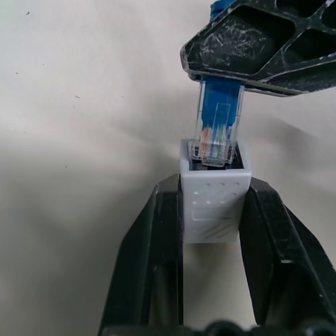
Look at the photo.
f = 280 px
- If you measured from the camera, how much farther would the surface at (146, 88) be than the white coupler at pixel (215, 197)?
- 51 mm
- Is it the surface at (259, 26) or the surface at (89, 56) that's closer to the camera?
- the surface at (259, 26)
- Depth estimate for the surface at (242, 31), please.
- 64 mm
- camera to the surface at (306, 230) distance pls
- 67 mm
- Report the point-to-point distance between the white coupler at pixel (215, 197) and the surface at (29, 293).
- 66 mm
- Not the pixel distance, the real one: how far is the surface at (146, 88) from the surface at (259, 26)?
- 78 mm
